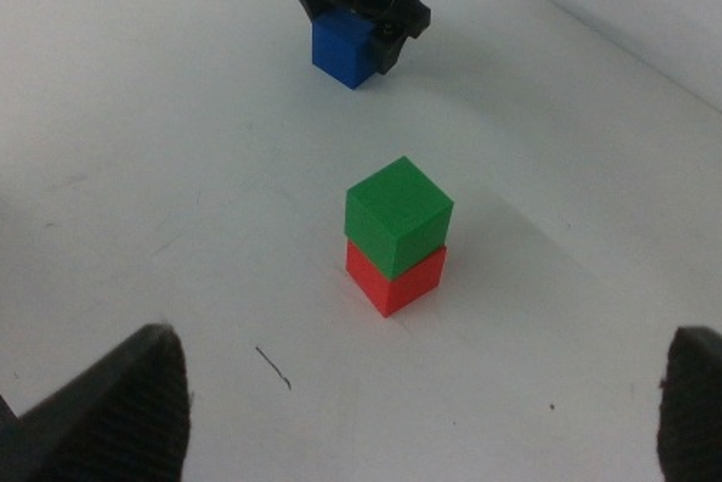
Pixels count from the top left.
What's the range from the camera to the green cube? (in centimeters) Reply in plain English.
Depth: 50 cm.
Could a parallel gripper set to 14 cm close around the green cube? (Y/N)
Y
